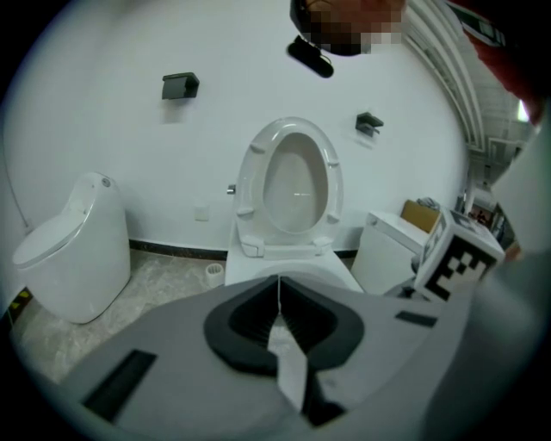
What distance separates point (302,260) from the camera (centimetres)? 41.5 cm
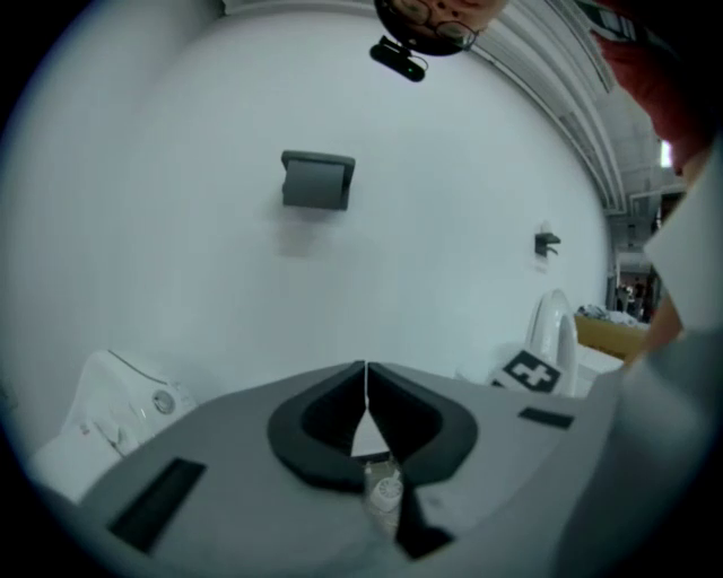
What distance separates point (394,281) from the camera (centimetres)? 52.2 cm
